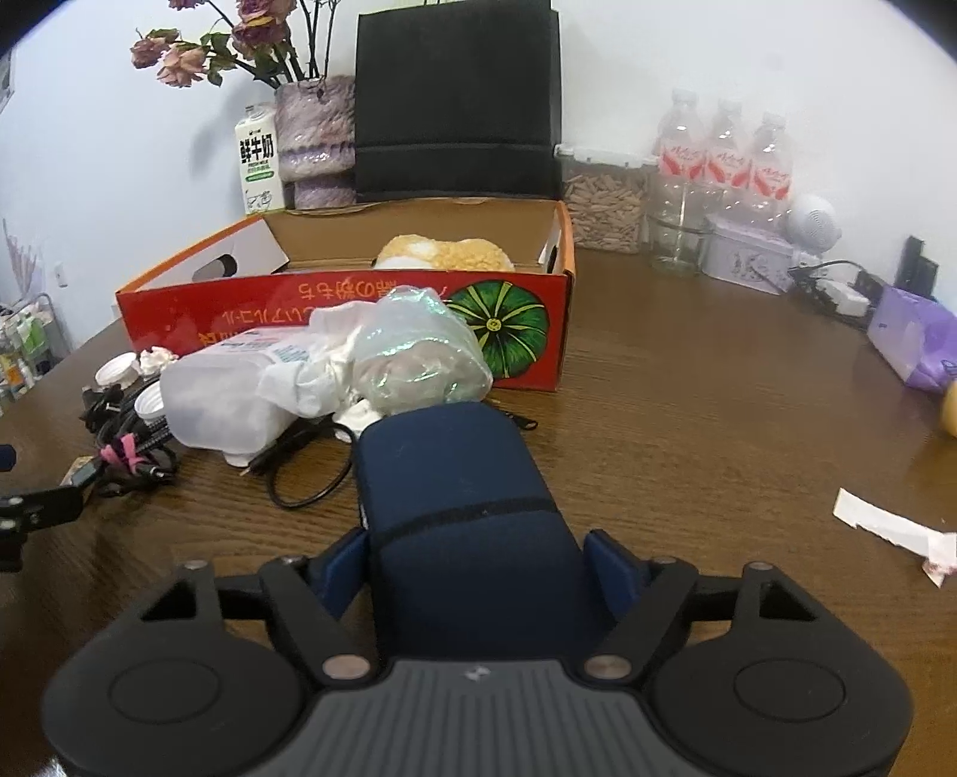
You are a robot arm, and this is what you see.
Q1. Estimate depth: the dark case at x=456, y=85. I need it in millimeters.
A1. 402 millimeters

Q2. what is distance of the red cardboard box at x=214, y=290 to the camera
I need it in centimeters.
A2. 23.0 centimeters

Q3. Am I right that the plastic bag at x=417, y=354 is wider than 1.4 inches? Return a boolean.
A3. True

